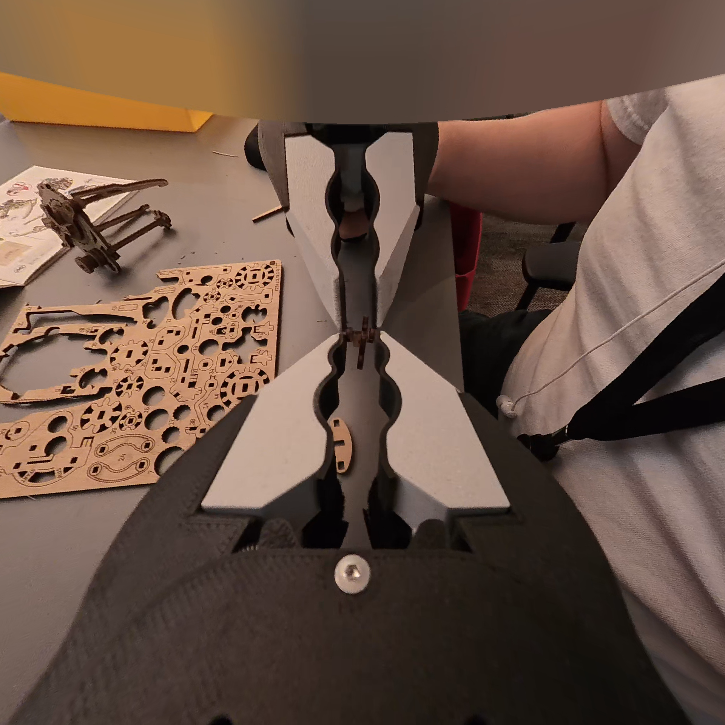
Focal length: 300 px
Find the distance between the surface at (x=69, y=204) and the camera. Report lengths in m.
Depth: 0.21 m.
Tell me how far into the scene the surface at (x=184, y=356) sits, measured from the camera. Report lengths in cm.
Around 20 cm.
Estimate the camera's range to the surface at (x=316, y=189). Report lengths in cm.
The depth is 15 cm.
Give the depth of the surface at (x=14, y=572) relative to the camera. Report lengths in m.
About 0.14 m.
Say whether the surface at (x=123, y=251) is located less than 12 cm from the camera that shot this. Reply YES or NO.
NO
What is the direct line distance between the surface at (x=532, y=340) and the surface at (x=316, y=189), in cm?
Close to 22 cm.
